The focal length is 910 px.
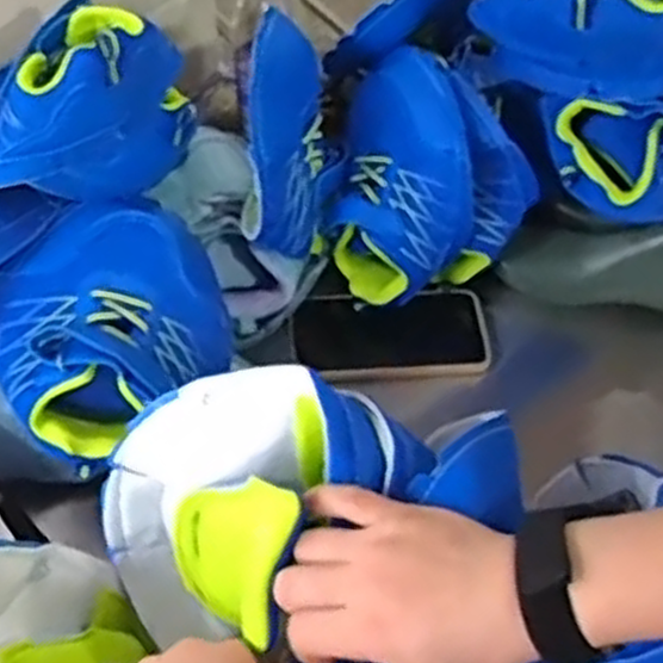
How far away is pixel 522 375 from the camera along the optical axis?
0.785m

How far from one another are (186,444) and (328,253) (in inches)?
12.05

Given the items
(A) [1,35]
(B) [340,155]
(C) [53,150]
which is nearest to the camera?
(C) [53,150]

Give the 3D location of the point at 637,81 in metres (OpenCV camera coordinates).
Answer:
(0.224, -0.183, 0.671)

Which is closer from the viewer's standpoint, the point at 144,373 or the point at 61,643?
the point at 61,643

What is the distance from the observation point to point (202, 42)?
2.698ft

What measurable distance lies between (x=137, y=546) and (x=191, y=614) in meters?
0.059

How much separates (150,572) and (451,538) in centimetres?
20.6

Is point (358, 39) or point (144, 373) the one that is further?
point (358, 39)

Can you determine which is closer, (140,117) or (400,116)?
(140,117)

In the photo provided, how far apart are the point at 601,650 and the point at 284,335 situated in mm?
411

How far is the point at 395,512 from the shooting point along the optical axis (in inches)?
16.81

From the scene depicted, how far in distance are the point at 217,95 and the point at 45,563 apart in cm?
52.9

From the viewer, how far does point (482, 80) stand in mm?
804

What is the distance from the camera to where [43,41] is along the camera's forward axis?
0.591 m

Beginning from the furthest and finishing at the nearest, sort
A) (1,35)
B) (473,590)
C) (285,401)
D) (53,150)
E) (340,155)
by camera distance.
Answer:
(340,155) → (1,35) → (53,150) → (285,401) → (473,590)

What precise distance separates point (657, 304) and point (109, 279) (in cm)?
44.5

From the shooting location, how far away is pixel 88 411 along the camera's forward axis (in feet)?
1.973

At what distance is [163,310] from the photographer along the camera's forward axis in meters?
0.621

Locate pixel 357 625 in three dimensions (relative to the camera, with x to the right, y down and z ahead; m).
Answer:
(0.011, 0.128, 0.401)

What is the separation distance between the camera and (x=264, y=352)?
2.378ft

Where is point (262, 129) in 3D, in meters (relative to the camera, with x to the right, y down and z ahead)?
(-0.048, -0.140, 0.633)

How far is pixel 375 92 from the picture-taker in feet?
2.351
